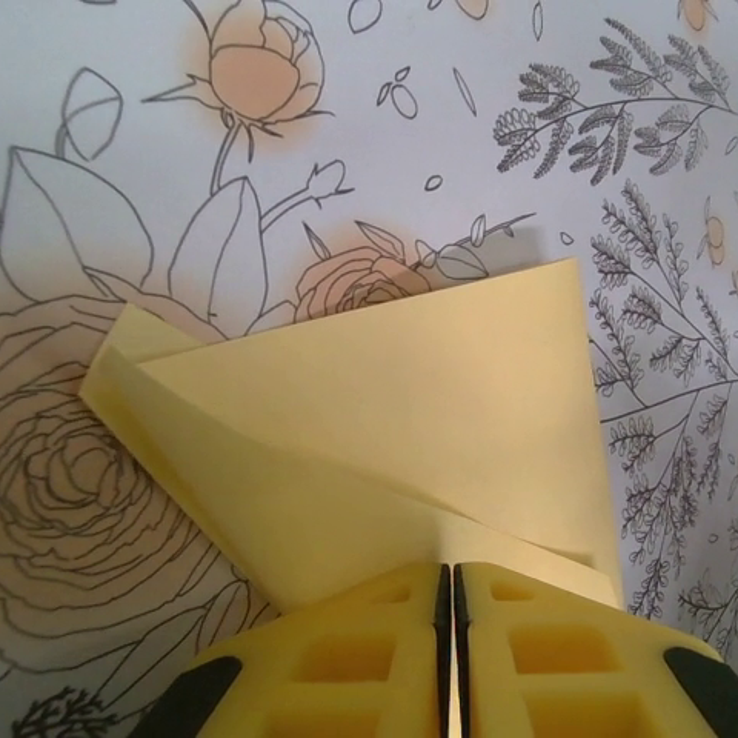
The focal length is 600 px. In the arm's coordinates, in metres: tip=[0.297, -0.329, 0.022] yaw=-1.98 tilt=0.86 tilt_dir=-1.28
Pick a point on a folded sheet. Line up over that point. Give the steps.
Folded sheet: at (405, 415)
Where the gripper would land: (424, 579)
Offset right in the picture: about -0.007 m
Offset up in the picture: about 0.028 m
Picture right, in the arm's axes = (cos(yaw), sin(yaw)) = (cos(-1.98), sin(-1.98)) = (-0.398, -0.917)
Picture up, in the arm's axes = (-sin(yaw), cos(yaw)) = (0.917, -0.398)
Move = offset right * picture right + offset up * picture up = -0.007 * (-0.398, -0.917) + 0.028 * (0.917, -0.398) = (0.028, -0.005) m
Goal = tip + move = (0.297, -0.329) + (0.028, -0.005) = (0.325, -0.334) m
Length of the move = sqrt(0.028^2 + (-0.005)^2) = 0.028 m
Lined up before the move (within 0.02 m)? 0.028 >= 0.02, so no
